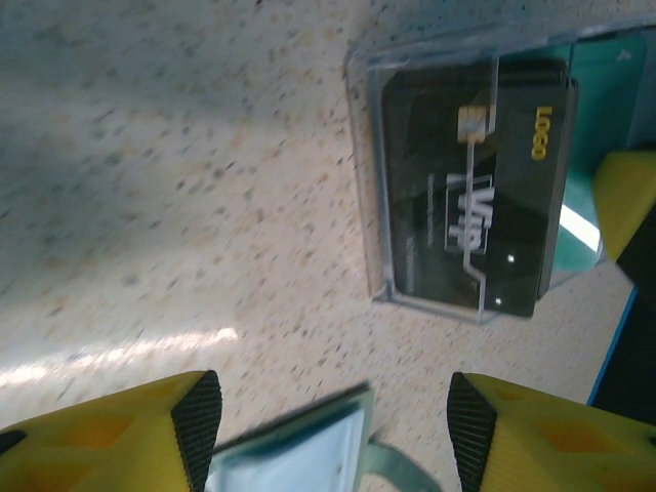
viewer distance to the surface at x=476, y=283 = 15.4 centimeters
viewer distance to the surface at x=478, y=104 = 12.6 centimeters
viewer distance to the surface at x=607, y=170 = 14.3 centimeters
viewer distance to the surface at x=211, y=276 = 13.2 centimeters
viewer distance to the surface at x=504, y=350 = 30.2 centimeters
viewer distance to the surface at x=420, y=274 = 16.5 centimeters
